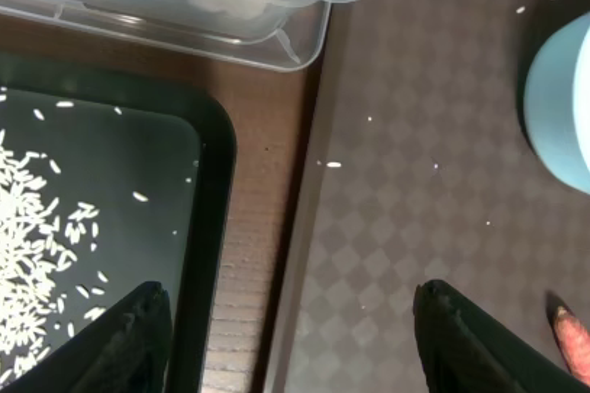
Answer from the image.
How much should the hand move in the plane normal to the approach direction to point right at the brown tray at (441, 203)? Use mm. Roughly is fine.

right: 83 mm, down: 72 mm

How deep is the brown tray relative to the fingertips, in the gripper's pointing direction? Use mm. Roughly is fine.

143 mm

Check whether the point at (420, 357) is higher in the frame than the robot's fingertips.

no

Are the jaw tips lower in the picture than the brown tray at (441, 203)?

yes

